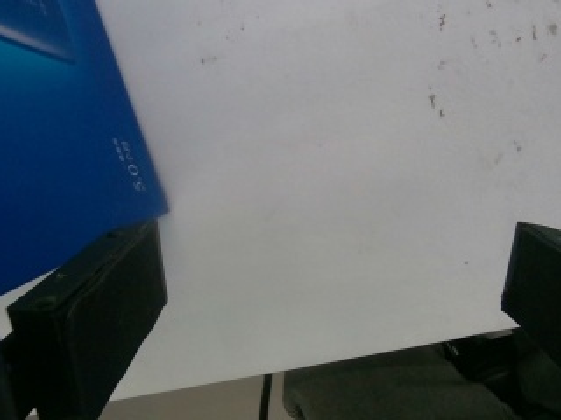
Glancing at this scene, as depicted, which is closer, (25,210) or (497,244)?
(25,210)

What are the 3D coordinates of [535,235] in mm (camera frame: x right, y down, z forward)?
(57, 6, 83)

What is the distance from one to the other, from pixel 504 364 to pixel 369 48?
45.8 cm

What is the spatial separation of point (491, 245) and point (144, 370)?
0.873ft

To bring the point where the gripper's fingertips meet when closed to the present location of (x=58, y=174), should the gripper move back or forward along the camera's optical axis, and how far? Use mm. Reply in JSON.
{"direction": "forward", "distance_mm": 56}

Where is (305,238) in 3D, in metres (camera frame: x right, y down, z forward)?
(0.017, 0.020, 0.257)

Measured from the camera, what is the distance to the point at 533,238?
0.083m

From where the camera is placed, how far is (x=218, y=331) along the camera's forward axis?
279mm

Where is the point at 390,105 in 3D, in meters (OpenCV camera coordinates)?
(0.068, -0.064, 0.233)

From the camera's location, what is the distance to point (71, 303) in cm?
6.4

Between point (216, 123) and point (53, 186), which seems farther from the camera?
point (216, 123)

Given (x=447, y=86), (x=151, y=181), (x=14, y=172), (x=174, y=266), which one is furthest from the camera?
(x=174, y=266)

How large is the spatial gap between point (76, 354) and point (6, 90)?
0.136 meters

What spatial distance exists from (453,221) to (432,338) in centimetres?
8.5

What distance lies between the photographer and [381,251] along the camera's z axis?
0.252 meters

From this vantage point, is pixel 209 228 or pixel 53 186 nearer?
pixel 53 186

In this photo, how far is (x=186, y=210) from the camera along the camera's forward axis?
263mm

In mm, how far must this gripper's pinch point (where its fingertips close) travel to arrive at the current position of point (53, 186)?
123

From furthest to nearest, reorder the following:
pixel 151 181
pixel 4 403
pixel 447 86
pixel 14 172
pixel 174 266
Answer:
1. pixel 174 266
2. pixel 151 181
3. pixel 447 86
4. pixel 14 172
5. pixel 4 403

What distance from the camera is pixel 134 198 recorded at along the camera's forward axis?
0.224 metres

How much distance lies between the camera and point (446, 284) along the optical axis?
25.2 centimetres

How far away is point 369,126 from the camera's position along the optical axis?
0.777 feet

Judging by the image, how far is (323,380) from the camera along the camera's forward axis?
0.352 m

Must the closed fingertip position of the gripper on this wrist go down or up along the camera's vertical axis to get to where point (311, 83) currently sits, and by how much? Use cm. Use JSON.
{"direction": "up", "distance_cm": 8.6}

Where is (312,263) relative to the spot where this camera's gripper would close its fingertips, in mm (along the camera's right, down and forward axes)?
(8, 29, 147)

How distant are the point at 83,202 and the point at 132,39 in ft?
0.400

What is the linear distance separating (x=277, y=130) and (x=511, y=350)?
1.493ft
